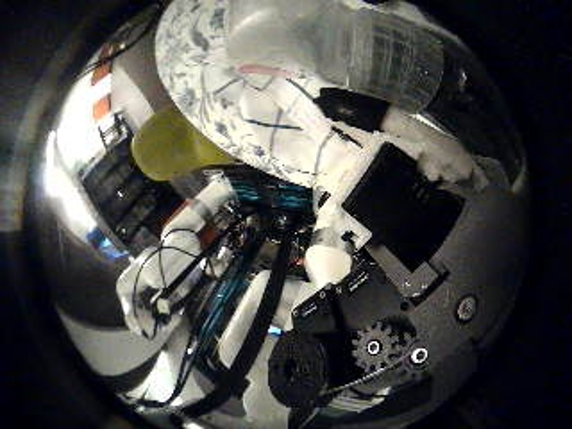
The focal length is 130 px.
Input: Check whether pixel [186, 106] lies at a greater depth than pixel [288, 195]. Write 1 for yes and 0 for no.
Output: 0
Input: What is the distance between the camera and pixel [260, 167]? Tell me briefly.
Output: It's about 31.3 cm away.
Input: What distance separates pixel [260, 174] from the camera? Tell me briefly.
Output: Pixel [260, 174] sits about 41.5 cm away.
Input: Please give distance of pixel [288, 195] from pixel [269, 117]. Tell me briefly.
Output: I'd say 31.0 cm.
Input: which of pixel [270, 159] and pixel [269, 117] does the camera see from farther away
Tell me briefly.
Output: Pixel [270, 159] is further away.
